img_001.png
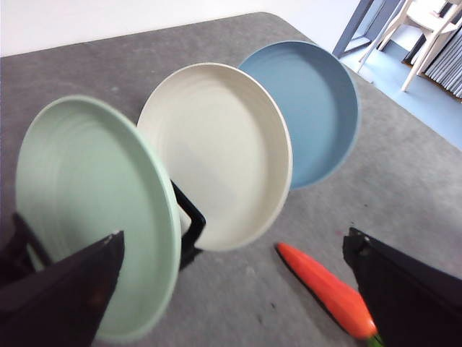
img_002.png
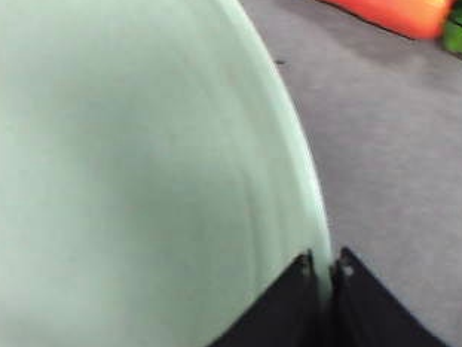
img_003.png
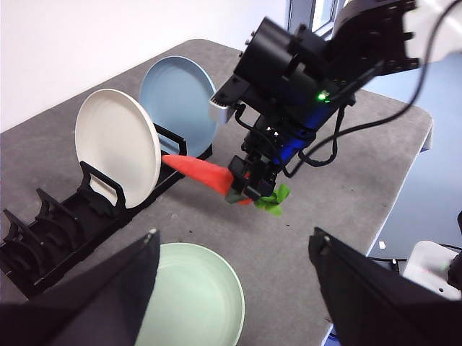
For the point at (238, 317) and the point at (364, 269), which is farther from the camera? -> Looks like the point at (238, 317).
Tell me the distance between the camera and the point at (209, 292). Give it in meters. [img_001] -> Close to 0.374 m.
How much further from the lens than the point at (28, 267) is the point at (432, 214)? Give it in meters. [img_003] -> My estimate is 1.148 m.
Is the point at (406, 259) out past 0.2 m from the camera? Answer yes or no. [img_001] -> no
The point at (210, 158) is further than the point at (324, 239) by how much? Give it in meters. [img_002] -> 0.027 m.
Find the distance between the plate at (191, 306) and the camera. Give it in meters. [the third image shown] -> 0.461 m, roughly.
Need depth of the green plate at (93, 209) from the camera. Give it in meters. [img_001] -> Looks like 0.305 m.
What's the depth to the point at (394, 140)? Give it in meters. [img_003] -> The point at (394, 140) sits about 0.733 m away.
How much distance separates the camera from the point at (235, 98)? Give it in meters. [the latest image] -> Roughly 0.361 m from the viewpoint.
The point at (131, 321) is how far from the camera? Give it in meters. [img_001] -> Its depth is about 0.264 m.
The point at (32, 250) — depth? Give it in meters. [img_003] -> It's roughly 0.485 m from the lens.
